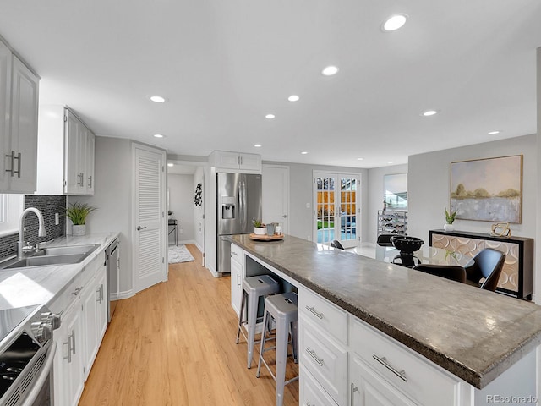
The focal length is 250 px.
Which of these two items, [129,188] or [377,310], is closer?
[377,310]

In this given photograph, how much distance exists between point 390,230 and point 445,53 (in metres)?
5.53

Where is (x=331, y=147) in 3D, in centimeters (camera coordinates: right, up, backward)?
(105, 95, -421)

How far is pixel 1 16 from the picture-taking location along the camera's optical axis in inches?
46.2

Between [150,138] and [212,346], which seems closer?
[212,346]

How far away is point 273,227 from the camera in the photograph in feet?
8.55

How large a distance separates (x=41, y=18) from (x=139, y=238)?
2915mm

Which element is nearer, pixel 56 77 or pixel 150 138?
pixel 56 77

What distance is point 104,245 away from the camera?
2.42 m

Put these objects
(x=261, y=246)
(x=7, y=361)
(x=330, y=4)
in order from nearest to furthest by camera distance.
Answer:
(x=7, y=361) → (x=330, y=4) → (x=261, y=246)

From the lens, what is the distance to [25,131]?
5.20 feet

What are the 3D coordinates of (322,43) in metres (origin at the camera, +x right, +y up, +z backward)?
(0.29, 0.89, -1.37)

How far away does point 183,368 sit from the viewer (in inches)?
80.4

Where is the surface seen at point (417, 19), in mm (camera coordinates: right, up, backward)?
(705, 884, -1185)

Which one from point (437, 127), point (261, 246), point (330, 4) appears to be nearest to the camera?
point (330, 4)

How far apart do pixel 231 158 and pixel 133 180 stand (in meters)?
1.65

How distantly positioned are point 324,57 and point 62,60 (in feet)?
5.32

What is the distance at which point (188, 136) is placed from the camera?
339 centimetres

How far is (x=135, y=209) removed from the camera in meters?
3.56

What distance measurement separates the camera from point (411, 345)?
74 centimetres

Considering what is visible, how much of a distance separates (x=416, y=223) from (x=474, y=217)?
108 centimetres

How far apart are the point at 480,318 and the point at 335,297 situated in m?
0.50

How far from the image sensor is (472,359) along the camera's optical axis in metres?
0.64
